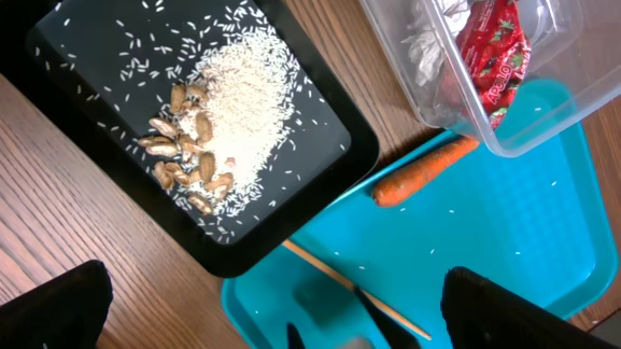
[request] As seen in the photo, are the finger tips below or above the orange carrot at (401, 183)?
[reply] The finger tips appear below the orange carrot at (401, 183) in the photo.
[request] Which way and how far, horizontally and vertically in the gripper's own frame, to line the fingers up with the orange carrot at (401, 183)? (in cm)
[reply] Move 11.6 cm right and 9.5 cm down.
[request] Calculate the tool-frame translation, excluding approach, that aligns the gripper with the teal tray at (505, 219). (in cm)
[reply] Go 25.5 cm right and 16.2 cm down.
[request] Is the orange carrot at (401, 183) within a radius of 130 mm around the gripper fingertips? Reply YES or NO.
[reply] NO
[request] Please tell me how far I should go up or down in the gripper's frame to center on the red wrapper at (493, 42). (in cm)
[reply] It's 3.1 cm up.
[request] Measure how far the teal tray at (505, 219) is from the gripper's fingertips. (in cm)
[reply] Around 39.0 cm to the teal tray at (505, 219).
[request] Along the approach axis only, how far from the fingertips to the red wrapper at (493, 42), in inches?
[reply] Roughly 8.7 in ahead of the tips.
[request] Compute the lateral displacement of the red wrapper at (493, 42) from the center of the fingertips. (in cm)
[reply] 17.5 cm right, roughly.
